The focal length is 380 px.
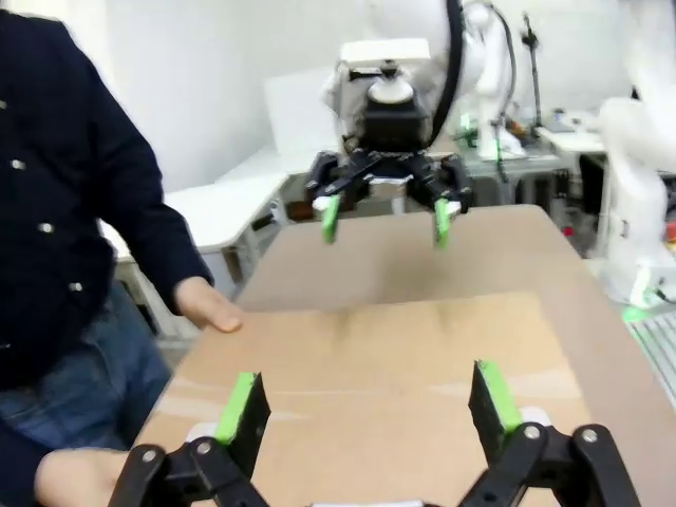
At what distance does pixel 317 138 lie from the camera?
2041 millimetres

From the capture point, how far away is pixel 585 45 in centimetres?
226.1

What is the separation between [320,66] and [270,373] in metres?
2.97

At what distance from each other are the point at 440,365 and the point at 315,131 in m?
1.91

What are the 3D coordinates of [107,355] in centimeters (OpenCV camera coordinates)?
(-32.8, 13.6, 46.5)

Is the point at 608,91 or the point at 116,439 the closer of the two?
the point at 116,439

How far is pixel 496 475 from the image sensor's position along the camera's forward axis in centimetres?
7.6

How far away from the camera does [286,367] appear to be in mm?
327

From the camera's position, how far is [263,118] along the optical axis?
9.665ft

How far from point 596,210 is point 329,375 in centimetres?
193.0

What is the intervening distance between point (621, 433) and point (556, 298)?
0.24m

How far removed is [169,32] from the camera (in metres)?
1.68

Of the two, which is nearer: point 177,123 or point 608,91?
point 177,123

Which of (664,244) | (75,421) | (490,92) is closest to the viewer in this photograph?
(75,421)

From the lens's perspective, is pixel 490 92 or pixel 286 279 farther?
pixel 490 92

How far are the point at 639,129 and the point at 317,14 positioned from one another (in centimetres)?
277.9

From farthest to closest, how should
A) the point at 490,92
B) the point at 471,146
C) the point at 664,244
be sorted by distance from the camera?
the point at 471,146 > the point at 490,92 > the point at 664,244

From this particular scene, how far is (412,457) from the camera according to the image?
225 millimetres

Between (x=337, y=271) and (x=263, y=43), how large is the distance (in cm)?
278.3

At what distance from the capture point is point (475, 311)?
343mm

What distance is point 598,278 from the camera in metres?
0.68

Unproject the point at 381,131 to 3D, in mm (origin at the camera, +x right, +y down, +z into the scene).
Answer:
(42, -124, 355)

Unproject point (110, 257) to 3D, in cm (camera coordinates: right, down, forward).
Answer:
(-33.2, -0.3, 49.1)
